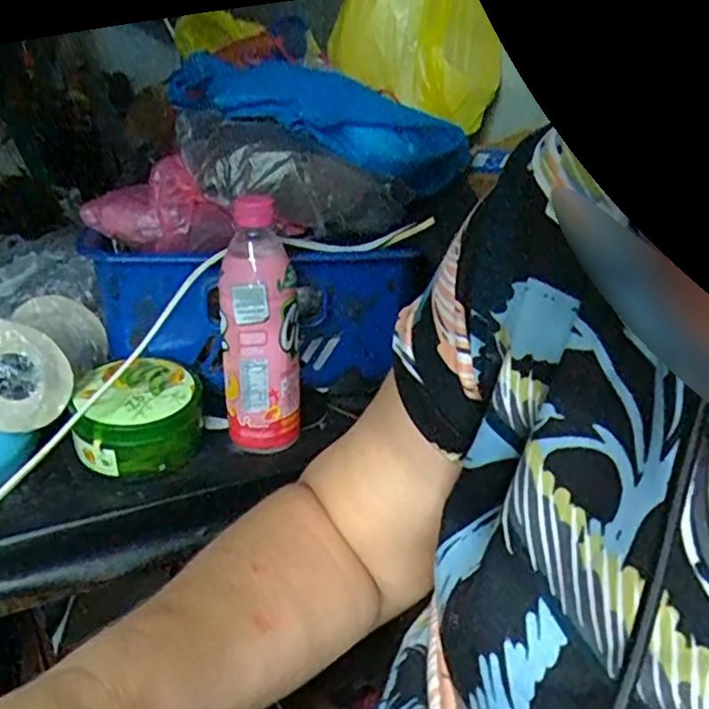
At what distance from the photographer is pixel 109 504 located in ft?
1.613

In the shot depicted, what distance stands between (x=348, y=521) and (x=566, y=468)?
0.454ft

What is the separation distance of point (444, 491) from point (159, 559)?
293mm

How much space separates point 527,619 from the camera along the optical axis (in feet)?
0.695

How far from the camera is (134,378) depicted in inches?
20.92

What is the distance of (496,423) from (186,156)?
44.8 centimetres

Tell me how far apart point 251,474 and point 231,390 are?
7.2cm

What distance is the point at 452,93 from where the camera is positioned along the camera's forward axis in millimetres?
649

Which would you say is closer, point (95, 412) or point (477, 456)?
point (477, 456)

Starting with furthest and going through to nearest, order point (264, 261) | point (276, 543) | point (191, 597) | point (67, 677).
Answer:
point (264, 261) → point (276, 543) → point (191, 597) → point (67, 677)

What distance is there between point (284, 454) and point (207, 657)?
0.326 metres

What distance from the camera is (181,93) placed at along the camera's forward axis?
2.001 ft

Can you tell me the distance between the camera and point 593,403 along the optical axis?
20.9 cm

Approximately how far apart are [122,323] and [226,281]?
0.132 meters

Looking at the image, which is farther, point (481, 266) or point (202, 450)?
point (202, 450)

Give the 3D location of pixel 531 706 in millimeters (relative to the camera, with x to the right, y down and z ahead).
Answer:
(56, 112, 203)

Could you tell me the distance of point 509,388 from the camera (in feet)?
0.753

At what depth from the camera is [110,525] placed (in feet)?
1.580

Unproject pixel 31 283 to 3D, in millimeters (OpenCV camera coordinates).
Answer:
(-292, -64, 578)

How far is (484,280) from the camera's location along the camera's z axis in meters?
0.246

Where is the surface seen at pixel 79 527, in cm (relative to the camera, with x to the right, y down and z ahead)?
(-20.4, 12.9, 47.5)

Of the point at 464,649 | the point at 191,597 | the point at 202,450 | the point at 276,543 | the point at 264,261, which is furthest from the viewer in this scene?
the point at 202,450

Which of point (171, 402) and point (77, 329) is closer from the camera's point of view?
point (171, 402)
